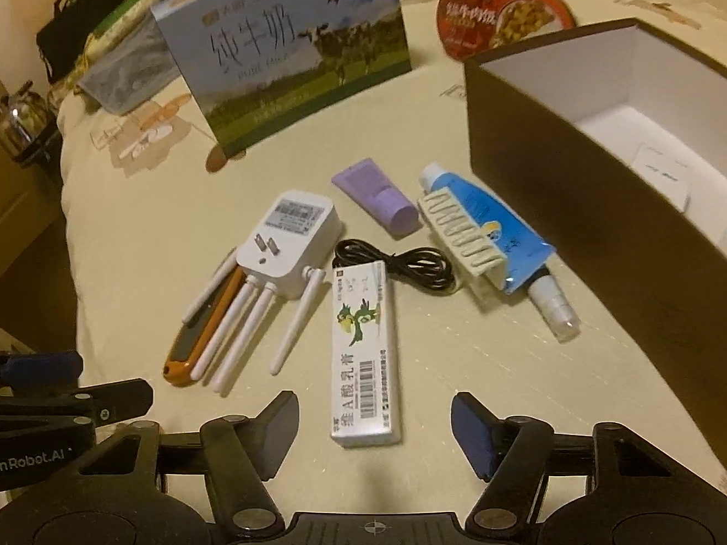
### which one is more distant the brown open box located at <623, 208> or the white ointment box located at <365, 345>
white ointment box

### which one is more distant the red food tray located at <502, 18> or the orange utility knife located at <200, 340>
red food tray

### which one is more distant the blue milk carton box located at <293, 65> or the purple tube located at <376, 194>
blue milk carton box

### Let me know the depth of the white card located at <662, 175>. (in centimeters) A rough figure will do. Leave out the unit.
27

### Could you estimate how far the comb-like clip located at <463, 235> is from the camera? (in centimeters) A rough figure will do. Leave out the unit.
27

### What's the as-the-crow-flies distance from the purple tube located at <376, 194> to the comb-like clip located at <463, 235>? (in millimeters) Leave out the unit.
95

